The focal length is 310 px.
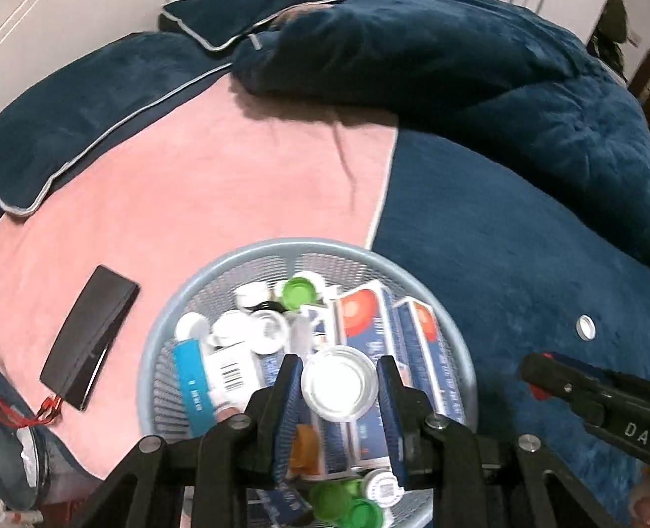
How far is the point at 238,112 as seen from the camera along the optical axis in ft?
1.50

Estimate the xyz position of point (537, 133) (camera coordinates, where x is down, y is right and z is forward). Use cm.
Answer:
(-23.9, 36.5, 40.5)

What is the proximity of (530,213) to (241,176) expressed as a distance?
0.44 m

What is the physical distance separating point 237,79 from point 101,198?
34.6cm

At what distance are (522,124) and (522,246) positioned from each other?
0.771 feet

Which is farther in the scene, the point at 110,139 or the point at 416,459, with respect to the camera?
the point at 110,139

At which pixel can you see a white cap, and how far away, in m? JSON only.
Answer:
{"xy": [339, 389], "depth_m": 0.108}

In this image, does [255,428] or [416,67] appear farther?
[416,67]

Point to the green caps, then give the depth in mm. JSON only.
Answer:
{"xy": [344, 508], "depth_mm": 131}

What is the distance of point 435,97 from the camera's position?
41.7cm

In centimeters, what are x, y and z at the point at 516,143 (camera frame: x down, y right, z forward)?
(-22.1, 33.3, 43.4)

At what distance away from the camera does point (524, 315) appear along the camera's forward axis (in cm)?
29.4

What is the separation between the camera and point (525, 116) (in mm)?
399

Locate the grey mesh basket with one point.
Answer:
(160, 324)

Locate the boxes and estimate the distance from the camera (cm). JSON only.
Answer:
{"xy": [369, 324], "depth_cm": 17.5}

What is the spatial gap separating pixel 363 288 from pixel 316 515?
0.14 meters

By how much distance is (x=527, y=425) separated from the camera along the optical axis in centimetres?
21.9

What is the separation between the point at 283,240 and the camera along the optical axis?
226 millimetres

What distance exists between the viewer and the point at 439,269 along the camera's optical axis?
0.32m

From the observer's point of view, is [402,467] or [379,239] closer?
[402,467]

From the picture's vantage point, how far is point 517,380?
0.813 ft
